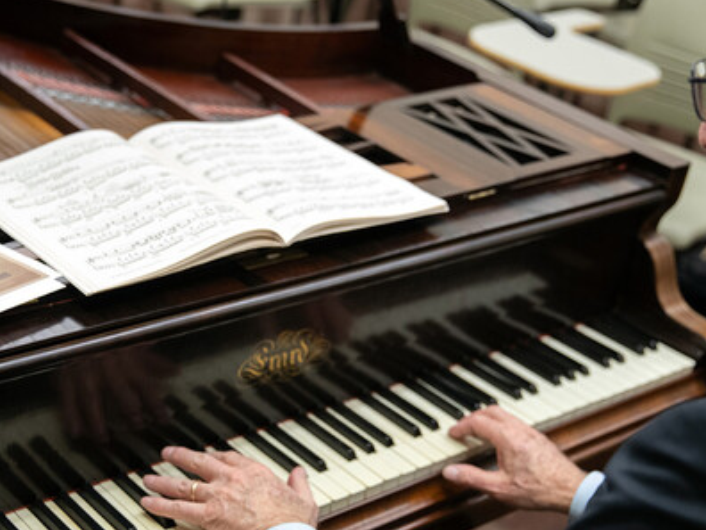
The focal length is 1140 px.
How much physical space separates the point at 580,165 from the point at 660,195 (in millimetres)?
203

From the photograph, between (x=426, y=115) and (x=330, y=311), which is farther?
(x=426, y=115)

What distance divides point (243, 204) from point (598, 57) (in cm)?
310

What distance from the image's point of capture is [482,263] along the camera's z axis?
224 cm

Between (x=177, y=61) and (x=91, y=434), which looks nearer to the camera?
(x=91, y=434)

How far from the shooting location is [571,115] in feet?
8.83

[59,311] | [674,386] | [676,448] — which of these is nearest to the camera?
[676,448]

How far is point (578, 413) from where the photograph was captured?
7.53 ft

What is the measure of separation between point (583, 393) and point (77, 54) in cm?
145

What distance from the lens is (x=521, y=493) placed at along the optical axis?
2031 millimetres

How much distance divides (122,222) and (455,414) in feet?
2.43

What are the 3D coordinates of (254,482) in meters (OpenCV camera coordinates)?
(-0.15, 0.34, 1.77)

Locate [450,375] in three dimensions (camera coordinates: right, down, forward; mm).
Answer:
(194, 221, 2279)

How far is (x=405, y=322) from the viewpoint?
7.08 ft

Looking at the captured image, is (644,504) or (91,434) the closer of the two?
(644,504)

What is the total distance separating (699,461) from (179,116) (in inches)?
61.2

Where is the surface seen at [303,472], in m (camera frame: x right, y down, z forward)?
(-0.08, 0.34, 1.85)

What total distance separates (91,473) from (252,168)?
0.61 meters

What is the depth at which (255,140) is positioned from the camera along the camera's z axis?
7.20ft

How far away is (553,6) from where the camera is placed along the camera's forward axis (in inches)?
240

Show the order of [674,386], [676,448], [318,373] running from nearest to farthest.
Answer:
[676,448] → [318,373] → [674,386]

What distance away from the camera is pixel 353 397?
7.06 feet

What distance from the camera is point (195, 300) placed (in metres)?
1.78
